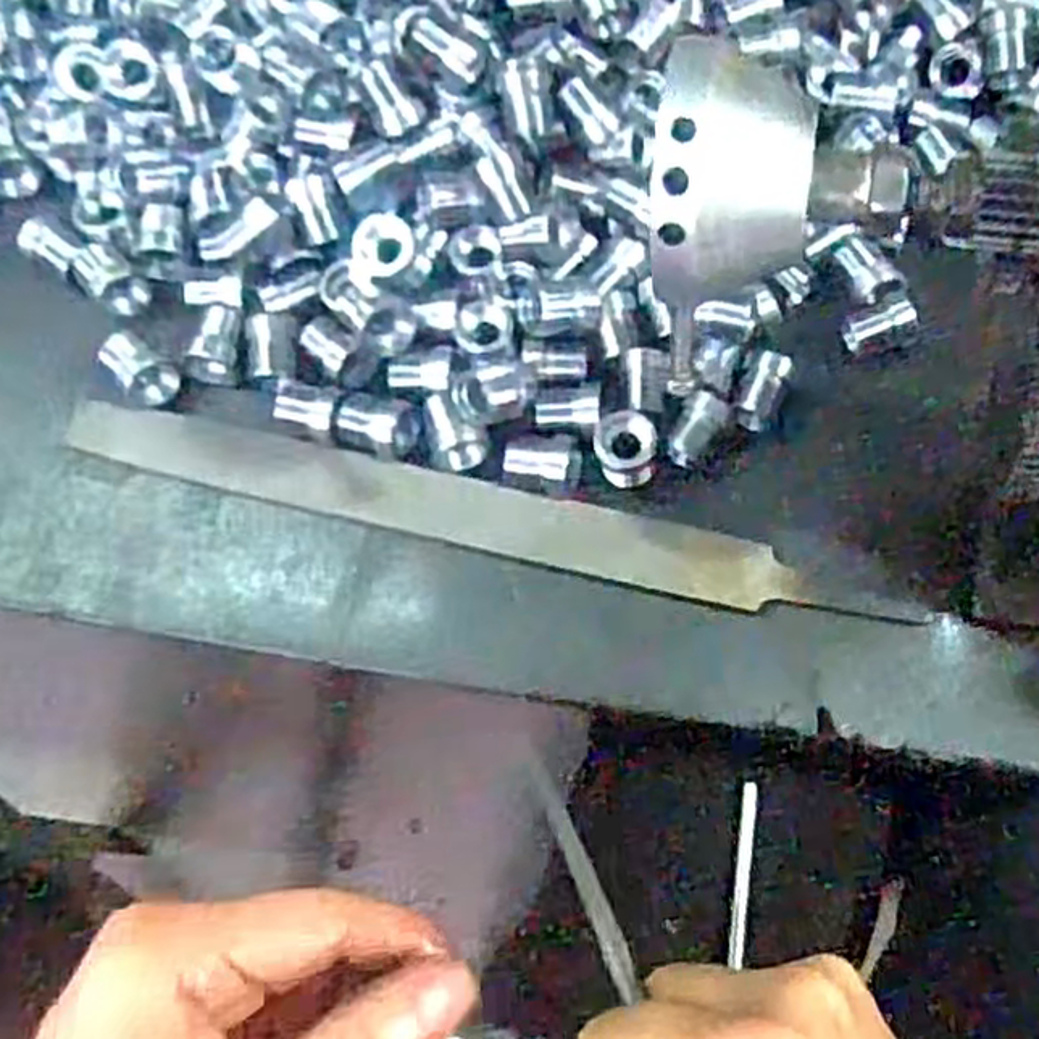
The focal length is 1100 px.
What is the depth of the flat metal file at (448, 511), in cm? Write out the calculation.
Edges: (73, 420), (936, 619)
Real span ≈ 30.2 cm
Apparent span = √((936 - 73)² + (619 - 420)²) = 886 px
Depth = focal length × real span / apparent span = 1100 × 30.2 / 886 = 37.5 cm
